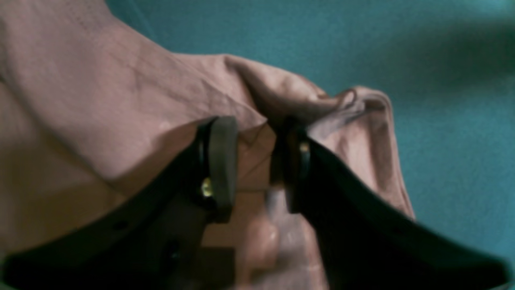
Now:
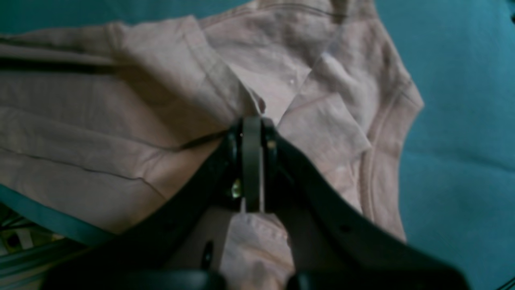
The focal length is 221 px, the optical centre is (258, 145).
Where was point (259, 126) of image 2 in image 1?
on the gripper
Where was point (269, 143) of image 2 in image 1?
on the gripper
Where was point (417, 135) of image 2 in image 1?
out of view
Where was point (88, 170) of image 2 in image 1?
out of view
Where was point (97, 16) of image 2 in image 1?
out of view
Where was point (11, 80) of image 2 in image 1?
out of view
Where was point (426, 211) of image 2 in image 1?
out of view
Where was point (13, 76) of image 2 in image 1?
out of view
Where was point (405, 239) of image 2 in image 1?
out of view
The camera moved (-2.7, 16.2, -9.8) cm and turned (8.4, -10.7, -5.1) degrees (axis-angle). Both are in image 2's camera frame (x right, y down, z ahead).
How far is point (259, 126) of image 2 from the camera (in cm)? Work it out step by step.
Same point in image 1: it moves with the camera, so can't triangulate
Estimated depth: about 10.1 cm
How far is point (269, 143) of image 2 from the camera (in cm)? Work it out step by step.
Same point in image 1: it moves with the camera, so can't triangulate
Estimated depth: about 9.3 cm
